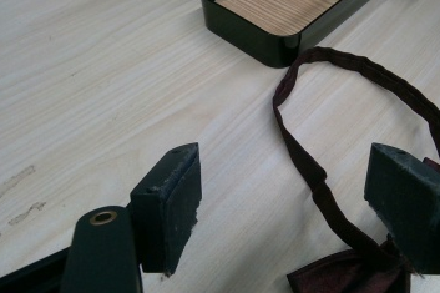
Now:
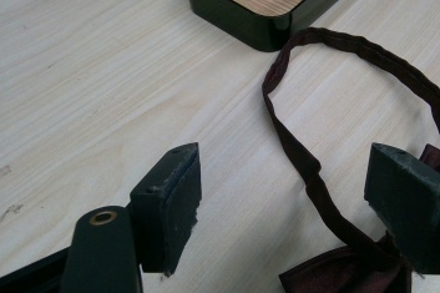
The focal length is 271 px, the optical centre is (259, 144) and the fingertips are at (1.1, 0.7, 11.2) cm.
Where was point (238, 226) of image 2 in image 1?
[248, 229]
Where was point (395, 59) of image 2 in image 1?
[396, 78]
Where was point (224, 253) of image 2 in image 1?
[235, 254]
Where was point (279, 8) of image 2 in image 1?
[289, 28]
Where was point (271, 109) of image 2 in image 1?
[280, 120]
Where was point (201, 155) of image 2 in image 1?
[214, 161]
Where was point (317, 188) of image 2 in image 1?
[322, 195]
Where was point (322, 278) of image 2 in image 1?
[327, 279]
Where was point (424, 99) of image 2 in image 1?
[422, 115]
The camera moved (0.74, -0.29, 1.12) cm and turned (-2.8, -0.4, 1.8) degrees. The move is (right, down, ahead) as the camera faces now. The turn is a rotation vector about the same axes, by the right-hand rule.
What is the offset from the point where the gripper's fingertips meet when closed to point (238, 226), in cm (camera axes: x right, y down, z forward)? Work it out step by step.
Match in image 1: (248, 229)
Lens distortion: small
Without the rotation = (248, 229) rotated by (2.8, 0.4, -1.8) degrees = (252, 215)
Disparity in x = 252 − 238 = 14 px
Pixels from centre = 252 − 259 = -7 px
Depth = (focal length × move right − pixels from centre × move ahead) / disparity = (271 × 0.74 − (-7) × 1.12) / 14 = (200.54 − (-7.84)) / 14 = 208.38 / 14 = 14.9 cm
Right of the camera = (x − centre x) × depth / focal length = (238 − 259) × 14.9 / 271 = -1.2 cm
Down from the camera = (y − centre y) × depth / focal length = (226 − 144) × 14.9 / 271 = 4.5 cm
Offset = (right, down, depth) − fingertips = (-1.2, 4.5, 14.9) − (1.1, 0.7, 11.2) = (-2.3, 3.8, 3.7) cm
Between the fingers? no
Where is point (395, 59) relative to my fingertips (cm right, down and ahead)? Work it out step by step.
Match in image 1: (396, 78)
Lens distortion: small
Without the rotation = (396, 78) rotated by (2.8, 0.4, -1.8) degrees = (398, 59)
Disparity in x = 398 − 395 = 3 px, too small to triangulate
Estimated depth ≈ 18.7 cm
Right of the camera = (x − centre x) × depth / focal length = (395 − 259) × 18.7 / 271 = 9.4 cm
Down from the camera = (y − centre y) × depth / focal length = (59 − 144) × 18.7 / 271 = -5.9 cm
Offset = (right, down, depth) − fingertips = (9.4, -5.9, 18.7) − (1.1, 0.7, 11.2) = (8.3, -6.6, 7.5) cm
Between the fingers? no
